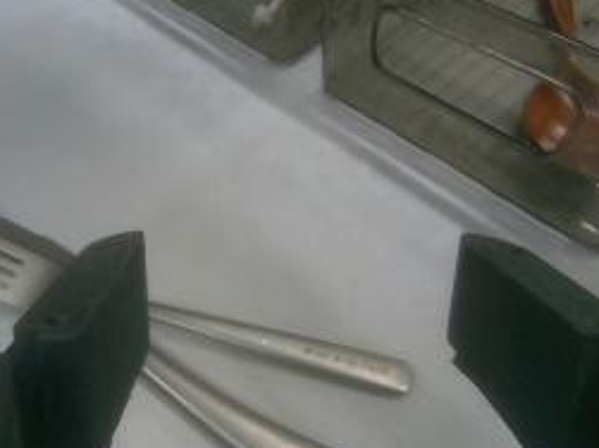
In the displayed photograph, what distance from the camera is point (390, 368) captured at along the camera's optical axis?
18.3cm

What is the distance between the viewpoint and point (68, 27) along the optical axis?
31.0 centimetres

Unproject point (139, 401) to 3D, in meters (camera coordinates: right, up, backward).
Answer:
(-0.057, -0.063, -0.179)

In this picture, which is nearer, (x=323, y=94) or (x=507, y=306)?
(x=507, y=306)

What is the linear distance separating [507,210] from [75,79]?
0.23 meters

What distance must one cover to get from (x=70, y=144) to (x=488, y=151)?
0.636 ft

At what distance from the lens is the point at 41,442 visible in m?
0.06

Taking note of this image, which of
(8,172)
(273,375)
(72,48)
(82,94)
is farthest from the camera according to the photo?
(72,48)

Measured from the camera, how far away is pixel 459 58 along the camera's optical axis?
0.27 m

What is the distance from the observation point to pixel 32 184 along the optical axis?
237 mm

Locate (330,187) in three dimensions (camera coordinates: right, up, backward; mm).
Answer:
(13, 16, -233)

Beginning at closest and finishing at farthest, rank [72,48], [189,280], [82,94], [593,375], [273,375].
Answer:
1. [593,375]
2. [273,375]
3. [189,280]
4. [82,94]
5. [72,48]

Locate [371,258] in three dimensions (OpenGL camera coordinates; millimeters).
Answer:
(28, -14, -211)

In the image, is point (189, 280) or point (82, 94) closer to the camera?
point (189, 280)

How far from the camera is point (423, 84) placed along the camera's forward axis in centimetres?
25.6

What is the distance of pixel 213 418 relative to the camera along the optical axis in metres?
0.17

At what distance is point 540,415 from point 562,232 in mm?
150

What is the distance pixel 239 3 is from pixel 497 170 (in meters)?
0.15

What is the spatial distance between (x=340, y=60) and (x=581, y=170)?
111 millimetres

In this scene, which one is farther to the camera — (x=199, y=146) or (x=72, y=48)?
(x=72, y=48)

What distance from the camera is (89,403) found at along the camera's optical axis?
67mm

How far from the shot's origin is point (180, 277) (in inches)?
8.17

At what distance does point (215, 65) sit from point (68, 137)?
0.09 m
